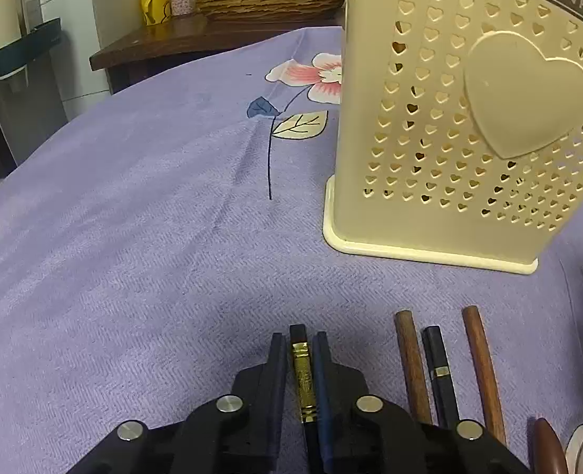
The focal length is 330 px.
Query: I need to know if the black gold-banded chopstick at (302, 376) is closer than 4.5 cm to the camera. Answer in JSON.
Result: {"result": false}
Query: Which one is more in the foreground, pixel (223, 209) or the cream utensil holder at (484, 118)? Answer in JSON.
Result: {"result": "cream utensil holder at (484, 118)"}
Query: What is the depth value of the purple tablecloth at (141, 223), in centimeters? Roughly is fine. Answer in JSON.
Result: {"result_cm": 17}
